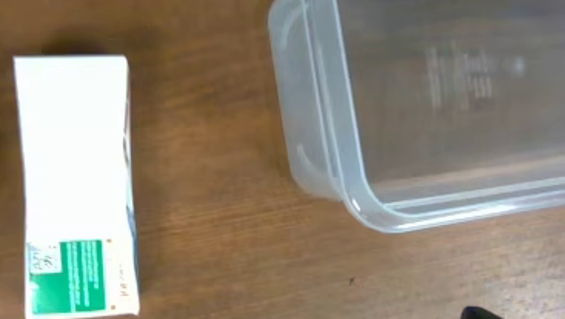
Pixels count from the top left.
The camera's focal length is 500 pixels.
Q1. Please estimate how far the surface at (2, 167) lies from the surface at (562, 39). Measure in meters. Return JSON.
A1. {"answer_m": 0.334}

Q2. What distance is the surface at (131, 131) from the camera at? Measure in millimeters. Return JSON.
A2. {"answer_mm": 254}

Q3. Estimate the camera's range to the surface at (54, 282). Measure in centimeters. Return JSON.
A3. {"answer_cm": 21.2}

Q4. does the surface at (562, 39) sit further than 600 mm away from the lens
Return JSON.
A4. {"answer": false}

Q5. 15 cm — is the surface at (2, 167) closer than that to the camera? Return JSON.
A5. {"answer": false}

